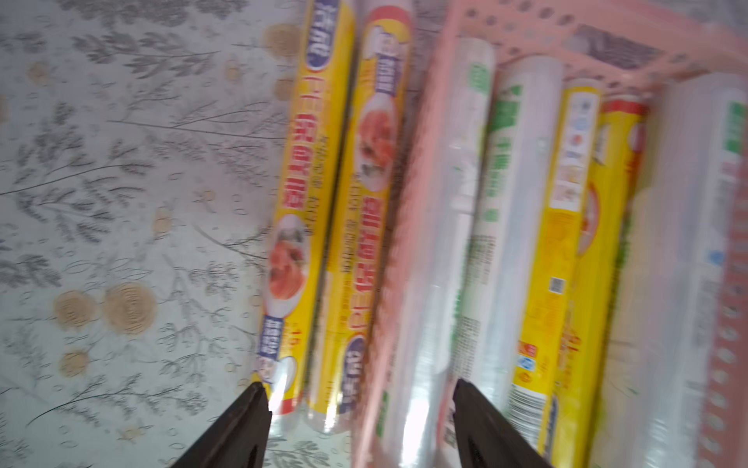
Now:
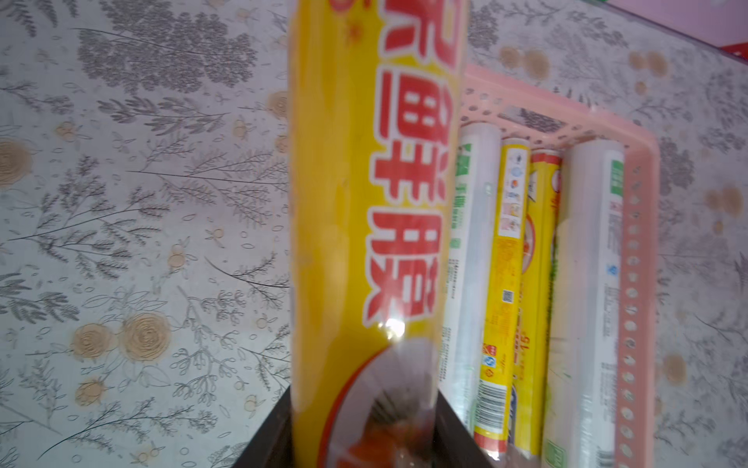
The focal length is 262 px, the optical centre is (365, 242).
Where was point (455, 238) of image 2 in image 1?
[493, 209]
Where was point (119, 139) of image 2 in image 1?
[97, 83]
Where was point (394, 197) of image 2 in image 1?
moved
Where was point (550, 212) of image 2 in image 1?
[623, 179]
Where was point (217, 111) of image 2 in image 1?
[207, 49]
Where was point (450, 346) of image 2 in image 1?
[478, 342]
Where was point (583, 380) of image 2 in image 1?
[656, 399]
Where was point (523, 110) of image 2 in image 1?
[599, 34]
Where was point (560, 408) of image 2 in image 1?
[617, 429]
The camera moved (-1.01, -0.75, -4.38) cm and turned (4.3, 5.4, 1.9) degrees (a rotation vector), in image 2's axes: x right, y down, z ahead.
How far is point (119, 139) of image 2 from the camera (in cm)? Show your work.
In image 1: (97, 83)
Lens distortion: small, but non-square pixels can throw off triangulation
Depth: about 23.5 cm
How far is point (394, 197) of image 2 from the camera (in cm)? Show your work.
In image 1: it moved, so can't triangulate
Depth: about 5.8 cm
